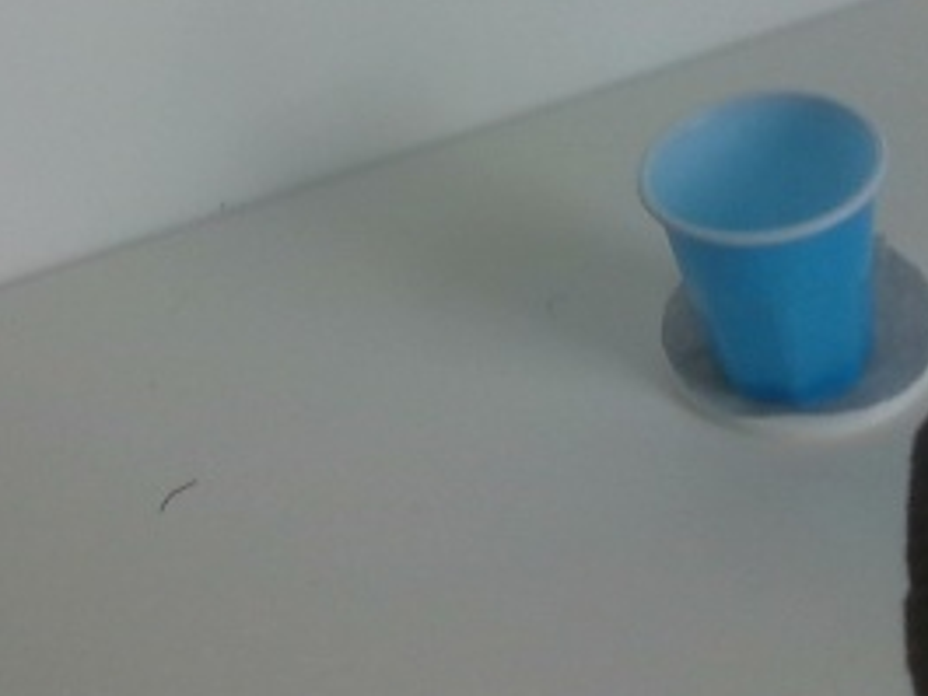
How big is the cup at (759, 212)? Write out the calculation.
Real span: about 9.6 cm
Endpoints: (745, 394), (769, 94)
Apparent span = sqrt((769 - 745)^2 + (394 - 94)^2) = 301 px
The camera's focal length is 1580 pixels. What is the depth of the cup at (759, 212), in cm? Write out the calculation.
Depth = focal length * real span / apparent span = 1580 * 9.6 / 301 = 50.4 cm
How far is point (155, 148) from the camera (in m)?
0.664
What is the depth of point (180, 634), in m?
0.491
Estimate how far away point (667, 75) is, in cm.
68.3
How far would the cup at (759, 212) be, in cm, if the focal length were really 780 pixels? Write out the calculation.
Depth = focal length * real span / apparent span = 780 * 9.6 / 301 = 24.9 cm
